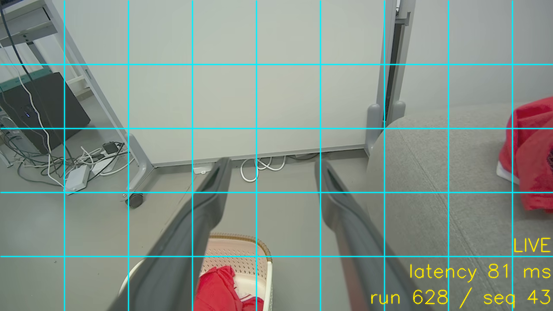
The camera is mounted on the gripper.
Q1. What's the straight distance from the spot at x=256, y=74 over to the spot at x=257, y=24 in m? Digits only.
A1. 0.139

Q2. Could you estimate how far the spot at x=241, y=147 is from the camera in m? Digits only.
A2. 0.859

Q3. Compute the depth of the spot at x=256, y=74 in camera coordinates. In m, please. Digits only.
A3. 0.679

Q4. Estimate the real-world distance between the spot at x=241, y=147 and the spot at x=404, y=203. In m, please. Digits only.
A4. 0.642

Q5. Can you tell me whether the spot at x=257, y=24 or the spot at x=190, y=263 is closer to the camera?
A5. spot at x=190, y=263

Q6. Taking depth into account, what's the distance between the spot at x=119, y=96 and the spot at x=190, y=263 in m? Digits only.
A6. 0.924

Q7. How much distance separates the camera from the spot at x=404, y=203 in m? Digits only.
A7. 0.321

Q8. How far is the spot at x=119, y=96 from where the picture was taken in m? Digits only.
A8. 0.763

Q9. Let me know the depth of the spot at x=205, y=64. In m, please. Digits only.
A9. 0.673

